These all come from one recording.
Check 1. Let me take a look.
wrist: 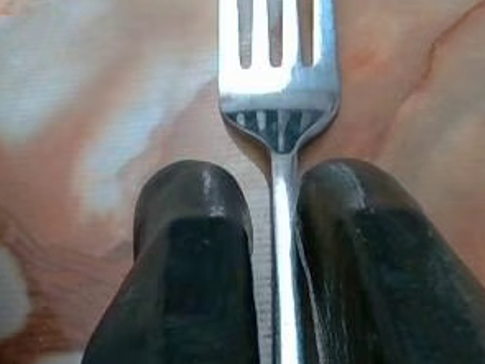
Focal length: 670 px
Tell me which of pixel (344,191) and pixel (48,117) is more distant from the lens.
Pixel (48,117)
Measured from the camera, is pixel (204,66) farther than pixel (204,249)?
Yes
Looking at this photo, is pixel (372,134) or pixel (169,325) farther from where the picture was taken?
Pixel (372,134)
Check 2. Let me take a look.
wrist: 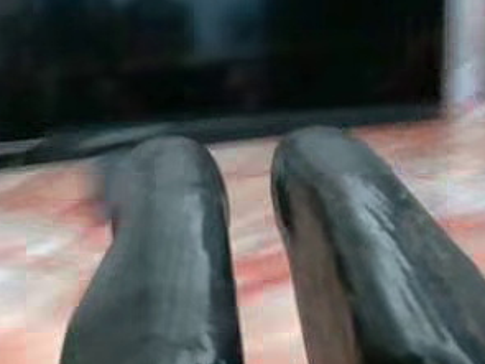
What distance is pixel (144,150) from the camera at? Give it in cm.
9.8 centimeters
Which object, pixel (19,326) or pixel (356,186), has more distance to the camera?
Pixel (19,326)
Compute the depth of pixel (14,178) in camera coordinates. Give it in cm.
78.7 centimeters
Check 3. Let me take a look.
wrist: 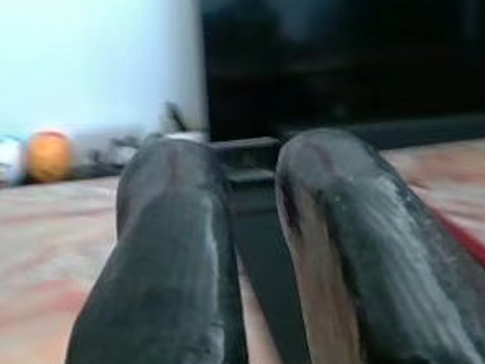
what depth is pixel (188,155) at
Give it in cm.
8.6 centimeters
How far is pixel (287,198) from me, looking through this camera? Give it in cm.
9.1 centimeters
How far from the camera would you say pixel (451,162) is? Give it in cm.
87.2 centimeters
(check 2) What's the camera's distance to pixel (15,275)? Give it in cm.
50.9 centimeters
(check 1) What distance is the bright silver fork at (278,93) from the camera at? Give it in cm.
12.9 centimeters
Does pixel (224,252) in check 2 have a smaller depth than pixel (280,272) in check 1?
Yes
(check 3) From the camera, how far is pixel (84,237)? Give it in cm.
66.1 centimeters
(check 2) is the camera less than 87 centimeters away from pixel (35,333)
Yes
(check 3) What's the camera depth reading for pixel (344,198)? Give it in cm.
7.4 centimeters
